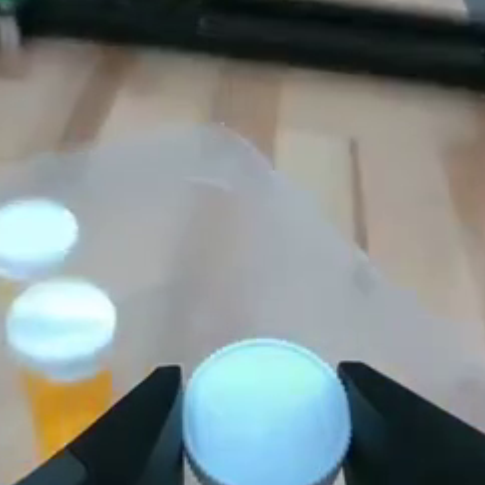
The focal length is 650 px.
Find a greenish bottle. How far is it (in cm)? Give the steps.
Location: (257, 439)
Endpoints: (187, 459), (343, 459)
Span in pixels = 343 - 187 = 156 px
Real span ≈ 2.2 cm
Depth = focal length * real span / span in pixels = 650 * 2.2 / 156 = 9.2 cm
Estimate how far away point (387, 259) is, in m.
0.279
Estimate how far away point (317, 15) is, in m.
0.427
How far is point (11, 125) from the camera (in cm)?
33.3
